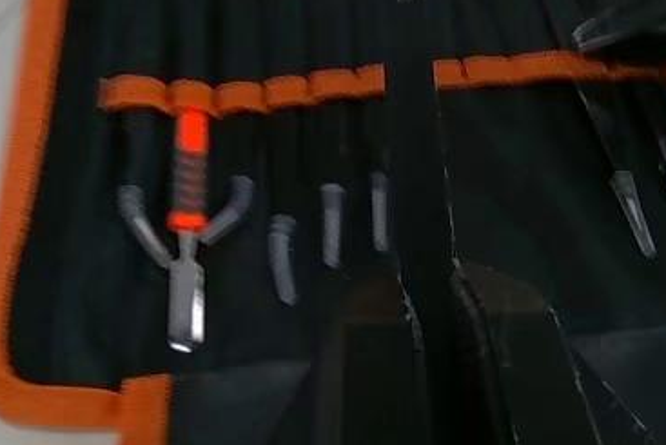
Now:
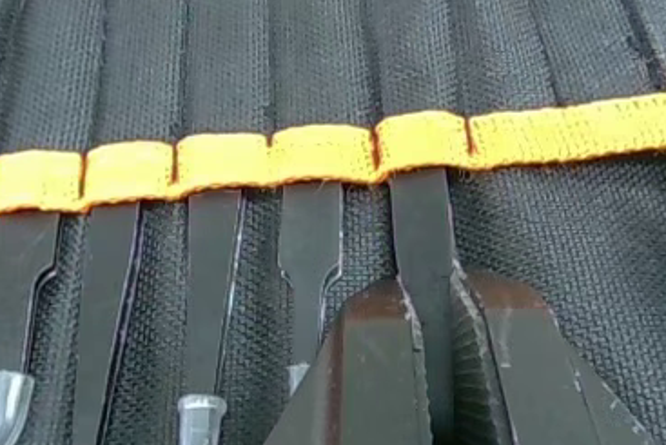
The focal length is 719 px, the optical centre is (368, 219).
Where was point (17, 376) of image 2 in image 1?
[247, 178]
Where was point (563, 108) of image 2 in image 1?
[508, 57]
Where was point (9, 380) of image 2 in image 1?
[243, 180]
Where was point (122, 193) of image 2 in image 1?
[284, 100]
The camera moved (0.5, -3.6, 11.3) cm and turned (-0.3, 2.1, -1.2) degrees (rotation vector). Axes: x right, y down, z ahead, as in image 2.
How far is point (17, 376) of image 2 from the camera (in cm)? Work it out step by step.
In image 1: (247, 178)
Lens distortion: small
Without the rotation = (247, 178) rotated by (0.3, -2.1, 1.2) degrees = (221, 171)
Parallax in y = 171 - 376 = -205 px
Pixels from centre = 171 - 219 = -48 px
Depth = (focal length * move down - pixels from centre * move ahead) / parallax = (719 * (-3.6) - (-48) * 11.3) / (-205) = (-2588.4 - (-542.4)) / (-205) = -2046 / (-205) = 10.0 cm
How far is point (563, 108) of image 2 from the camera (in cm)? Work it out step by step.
In image 1: (508, 57)
Lens distortion: small
Without the rotation = (508, 57) rotated by (0.3, -2.1, 1.2) degrees = (484, 57)
Parallax in x = 484 - 563 = -79 px
Pixels from centre = 484 - 368 = 116 px
Depth = (focal length * move right - pixels from centre * move ahead) / parallax = (719 * 0.5 - 116 * 11.3) / (-79) = (359.5 - 1310.8) / (-79) = -951.3 / (-79) = 12.0 cm
